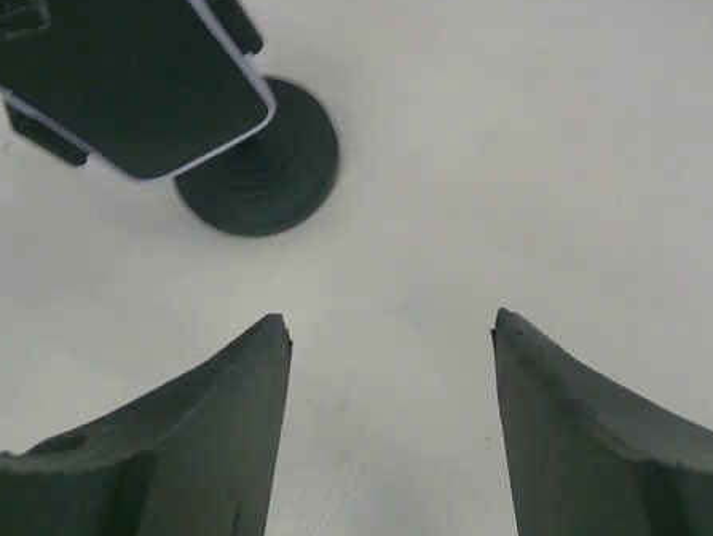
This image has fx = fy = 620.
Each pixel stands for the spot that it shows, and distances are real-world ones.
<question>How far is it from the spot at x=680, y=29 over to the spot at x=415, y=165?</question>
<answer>A string stretched from the spot at x=680, y=29 to the spot at x=415, y=165 would measure 9.4 inches.</answer>
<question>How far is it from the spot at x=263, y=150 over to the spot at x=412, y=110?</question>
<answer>A string stretched from the spot at x=263, y=150 to the spot at x=412, y=110 would measure 4.7 inches.</answer>
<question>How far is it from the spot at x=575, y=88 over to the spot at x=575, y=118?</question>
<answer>A string stretched from the spot at x=575, y=88 to the spot at x=575, y=118 would measure 1.1 inches.</answer>
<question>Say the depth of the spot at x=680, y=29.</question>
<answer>Looking through the camera, the spot at x=680, y=29 is about 18.0 inches away.</answer>
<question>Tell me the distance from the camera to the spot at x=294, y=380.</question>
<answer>The depth of the spot at x=294, y=380 is 14.6 inches.</answer>
